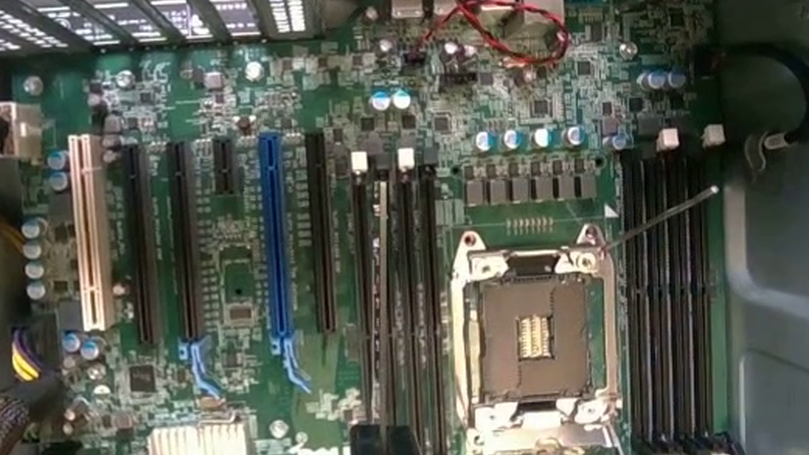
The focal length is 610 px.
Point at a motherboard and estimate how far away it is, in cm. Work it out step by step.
Pixel: (295, 241)
Endpoints: (29, 281), (721, 261)
Size in pixels = √((721 - 29)² + (281 - 261)²) = 692 px
Real size ≈ 32.0 cm
Depth = focal length × real size / size in pixels = 610 × 32.0 / 692 = 28.2 cm
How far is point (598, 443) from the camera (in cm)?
27.8
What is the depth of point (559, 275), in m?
0.282
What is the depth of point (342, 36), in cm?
27.7
